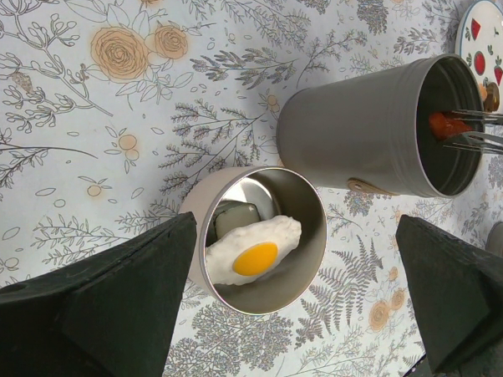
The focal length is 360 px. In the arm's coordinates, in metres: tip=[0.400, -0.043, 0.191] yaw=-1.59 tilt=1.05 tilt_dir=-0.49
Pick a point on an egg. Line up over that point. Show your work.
Egg: at (248, 252)
Where the gripper would land: (162, 205)
Offset right in the image ≈ 0.052 m
Offset up in the image ≈ -0.036 m
Image right, in the arm's axes = (cos(yaw), sin(yaw)) = (cos(-1.59), sin(-1.59)) = (-0.019, -1.000)
Image up, in the arm's axes = (-sin(yaw), cos(yaw)) = (1.000, -0.019)
Move = offset right × image right + offset up × image up = 0.052 × (-0.019, -1.000) + (-0.036) × (1.000, -0.019) = (-0.037, -0.051) m
New position = tip + move = (0.400, -0.043) + (-0.037, -0.051) = (0.363, -0.094) m
Distance to move = √((-0.037)² + (-0.051)²) = 0.063 m
Lined up before the move (within 0.02 m)? 0.063 ≥ 0.02, so no
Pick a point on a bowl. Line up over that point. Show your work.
Bowl: at (268, 186)
Where the gripper would land: (162, 205)
Offset right in the image ≈ 0.094 m
Offset up in the image ≈ 0.015 m
Image right, in the arm's axes = (cos(yaw), sin(yaw)) = (cos(-1.59), sin(-1.59)) = (-0.019, -1.000)
Image up, in the arm's axes = (-sin(yaw), cos(yaw)) = (1.000, -0.019)
Move = offset right × image right + offset up × image up = 0.094 × (-0.019, -1.000) + 0.015 × (1.000, -0.019) = (0.013, -0.094) m
New position = tip + move = (0.400, -0.043) + (0.013, -0.094) = (0.413, -0.137) m
Distance to move = √(0.013² + (-0.094)²) = 0.095 m
Lined up before the move (within 0.02 m)? 0.095 ≥ 0.02, so no
